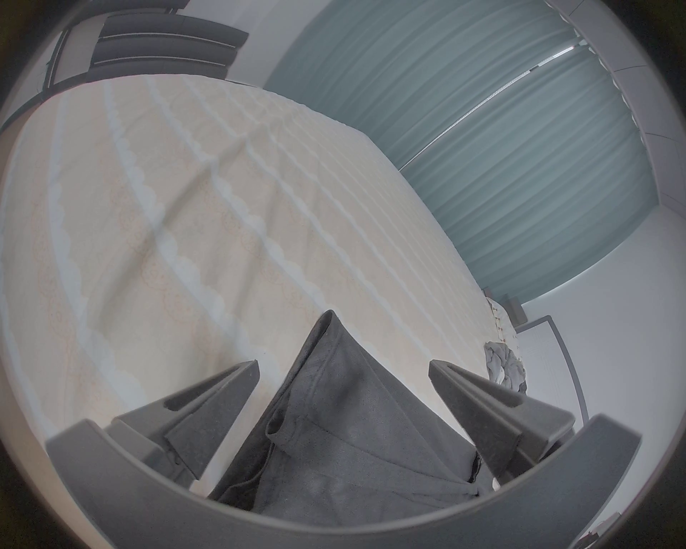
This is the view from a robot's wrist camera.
How far is the point at (x=278, y=339) from where the picture was taken, in inches? Reply in plain English. From where the picture was taken, the point at (x=278, y=339) is about 5.1 in away.
Find the distance between the point at (x=292, y=228) and the camera. Answer in inches. Reply in plain English. From the lens, the point at (x=292, y=228) is about 7.5 in away.
Distance from the point at (x=507, y=298) to the point at (x=453, y=138), in inches? Reply in plain English. The distance separating the point at (x=453, y=138) and the point at (x=507, y=298) is roughly 60.8 in.
camera to the point at (x=453, y=138) distance pls
Answer in inches. Reply in plain English. From the look of it, the point at (x=453, y=138) is 40.6 in from the camera.
